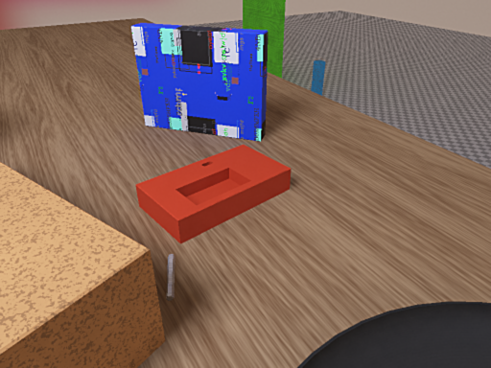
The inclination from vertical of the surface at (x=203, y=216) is 0 deg.
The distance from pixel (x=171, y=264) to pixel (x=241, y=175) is 8.4 centimeters.
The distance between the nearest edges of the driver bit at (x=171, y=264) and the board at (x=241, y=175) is 1.3 centimeters.
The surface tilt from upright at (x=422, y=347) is 64 deg.
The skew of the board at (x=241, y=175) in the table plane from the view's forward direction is 49 deg.
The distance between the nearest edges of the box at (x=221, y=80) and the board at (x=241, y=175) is 4.5 centimeters.
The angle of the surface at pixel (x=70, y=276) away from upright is 90 deg.
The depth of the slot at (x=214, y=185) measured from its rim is 0.9 centimeters.
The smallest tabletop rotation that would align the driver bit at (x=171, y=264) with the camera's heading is 8 deg.
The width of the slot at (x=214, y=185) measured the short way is 2.5 centimeters.
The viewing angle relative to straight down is 58 deg.
